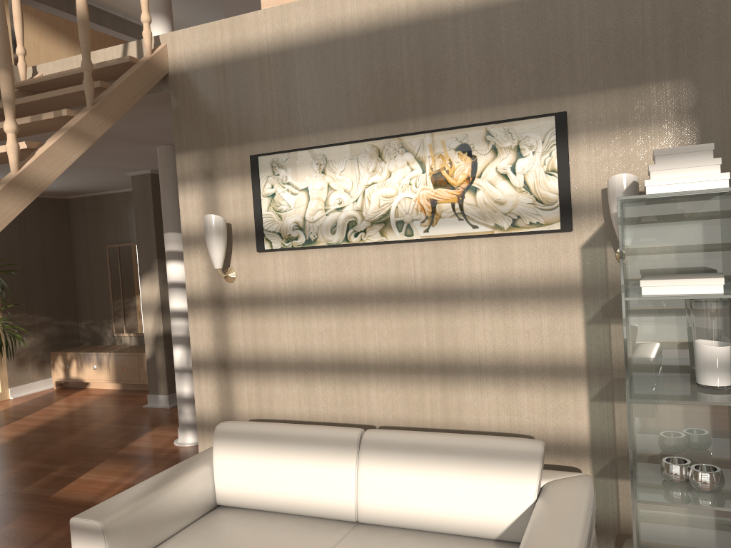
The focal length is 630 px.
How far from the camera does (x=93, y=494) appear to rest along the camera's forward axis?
4139 mm

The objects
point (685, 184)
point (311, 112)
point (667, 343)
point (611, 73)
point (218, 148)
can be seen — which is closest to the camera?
point (685, 184)

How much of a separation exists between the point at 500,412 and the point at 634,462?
65 centimetres

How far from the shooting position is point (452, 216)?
110 inches

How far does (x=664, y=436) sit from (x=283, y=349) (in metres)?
1.77

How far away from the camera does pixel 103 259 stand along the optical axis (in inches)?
318

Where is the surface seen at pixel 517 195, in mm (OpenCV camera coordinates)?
(646, -334, 2682)

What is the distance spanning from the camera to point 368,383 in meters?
3.03

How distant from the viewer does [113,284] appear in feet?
26.3

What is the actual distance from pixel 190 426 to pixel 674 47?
428 centimetres

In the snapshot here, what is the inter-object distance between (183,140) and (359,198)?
1.08m

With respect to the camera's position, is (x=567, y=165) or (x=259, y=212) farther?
(x=259, y=212)

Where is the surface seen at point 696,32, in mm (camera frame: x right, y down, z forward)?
(1251, -913, 2393)

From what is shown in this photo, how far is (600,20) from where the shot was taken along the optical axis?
8.27ft

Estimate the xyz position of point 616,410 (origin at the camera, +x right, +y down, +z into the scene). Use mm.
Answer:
(1029, 561, 2596)

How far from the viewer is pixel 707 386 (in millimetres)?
2036

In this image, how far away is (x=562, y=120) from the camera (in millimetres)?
2583

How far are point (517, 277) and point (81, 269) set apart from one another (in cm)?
703

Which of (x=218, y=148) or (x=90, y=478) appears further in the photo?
(x=90, y=478)

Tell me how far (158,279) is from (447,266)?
431 centimetres

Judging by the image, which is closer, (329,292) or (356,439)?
(356,439)

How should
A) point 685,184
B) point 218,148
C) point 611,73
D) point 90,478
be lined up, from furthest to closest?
point 90,478
point 218,148
point 611,73
point 685,184

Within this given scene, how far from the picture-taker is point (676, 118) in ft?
8.00
